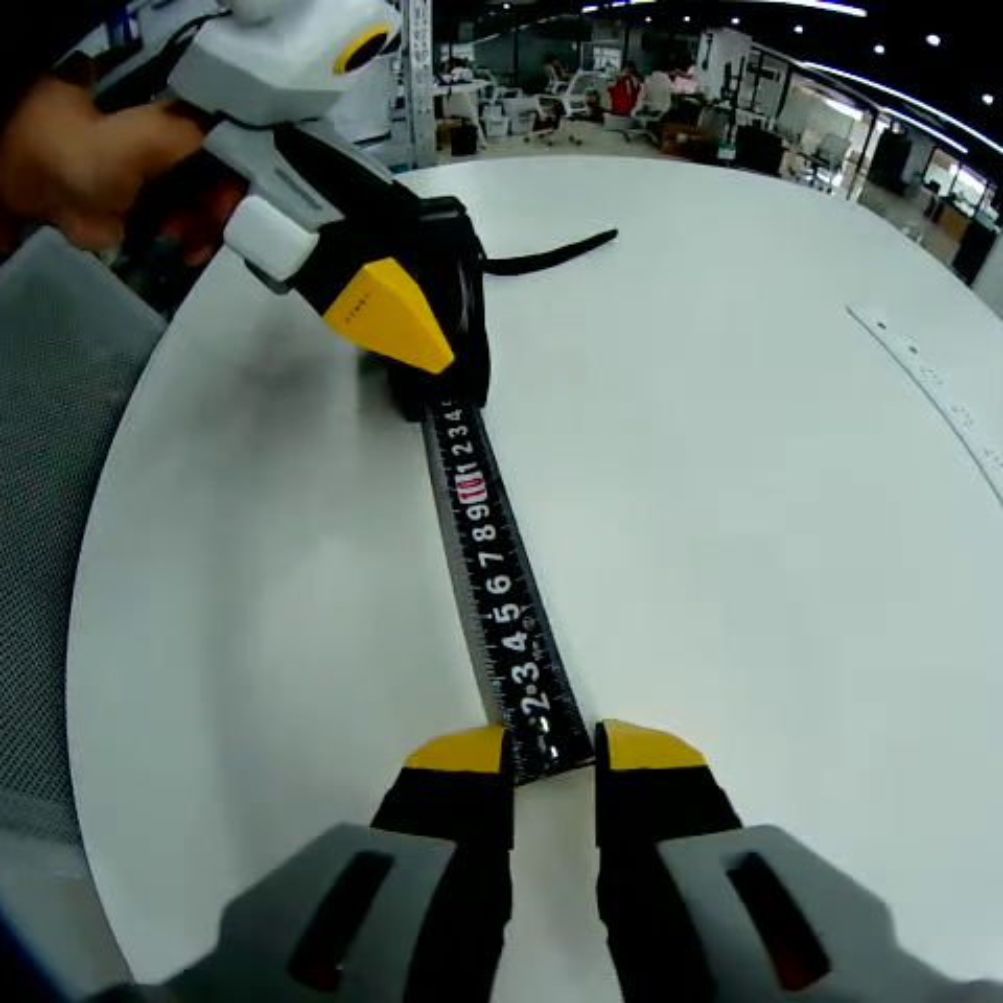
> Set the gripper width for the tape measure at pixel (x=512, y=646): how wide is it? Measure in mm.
My estimate is 25 mm.
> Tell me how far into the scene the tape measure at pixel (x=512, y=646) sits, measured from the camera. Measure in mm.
I'd say 121 mm.
